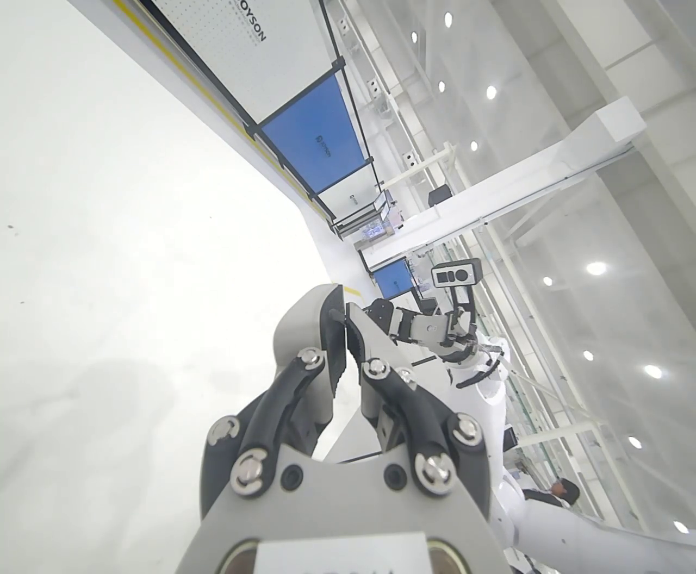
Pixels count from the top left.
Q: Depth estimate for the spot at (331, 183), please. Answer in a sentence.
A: From the lens, the spot at (331, 183) is about 10.5ft away.
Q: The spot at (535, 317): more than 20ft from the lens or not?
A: no
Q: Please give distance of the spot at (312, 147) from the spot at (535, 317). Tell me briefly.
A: Straight-line distance, the spot at (312, 147) to the spot at (535, 317): 13.5ft.
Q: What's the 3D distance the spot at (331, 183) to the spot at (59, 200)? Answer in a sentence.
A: The 3D distance between the spot at (331, 183) and the spot at (59, 200) comes to 11.0ft.
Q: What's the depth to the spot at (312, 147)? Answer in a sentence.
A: Along the camera's viewing axis, the spot at (312, 147) is 8.6ft out.
